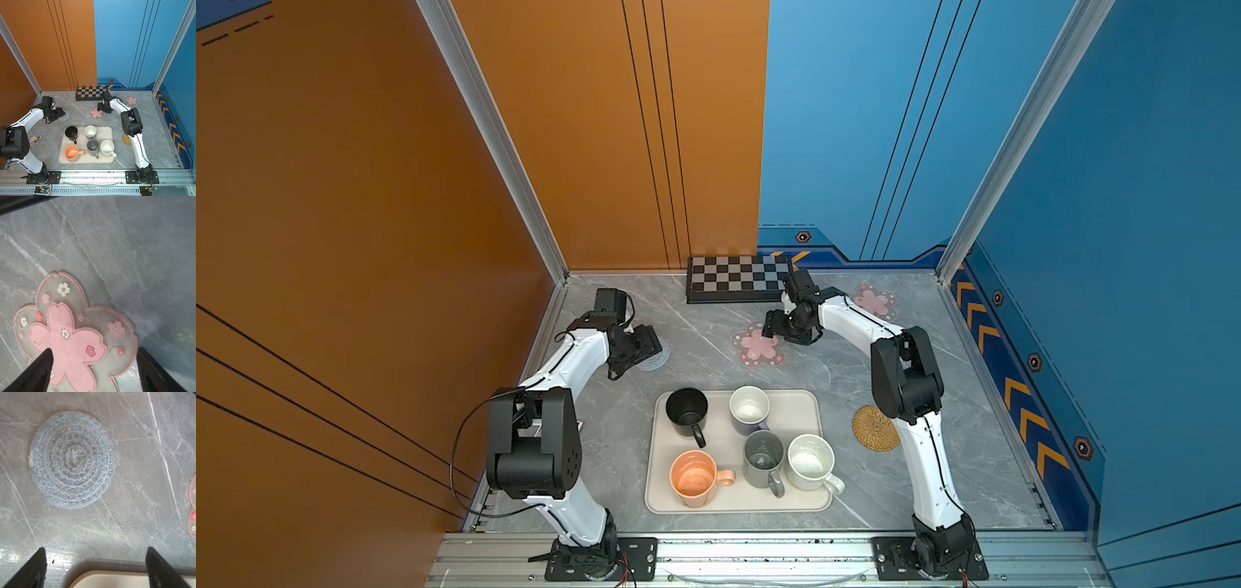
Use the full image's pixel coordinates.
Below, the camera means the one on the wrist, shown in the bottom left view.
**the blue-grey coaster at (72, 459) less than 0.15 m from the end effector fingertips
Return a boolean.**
True

